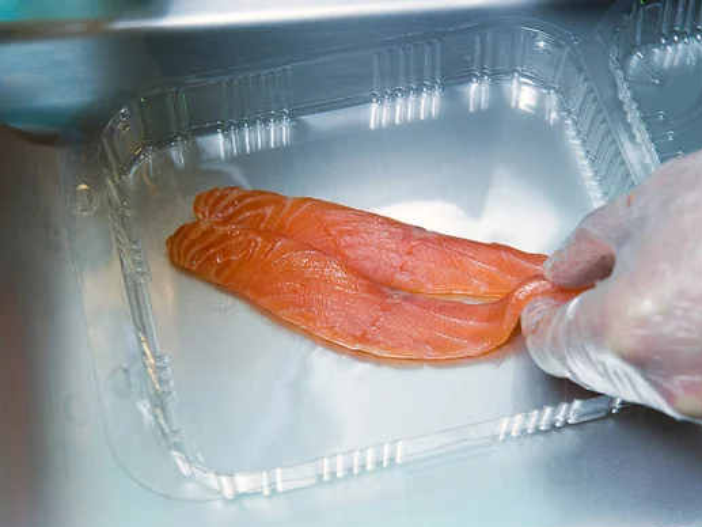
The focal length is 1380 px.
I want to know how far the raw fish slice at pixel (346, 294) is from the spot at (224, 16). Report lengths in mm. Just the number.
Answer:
124
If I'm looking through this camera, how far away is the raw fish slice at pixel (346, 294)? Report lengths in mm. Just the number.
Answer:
470
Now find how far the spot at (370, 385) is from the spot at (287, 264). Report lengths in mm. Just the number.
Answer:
50
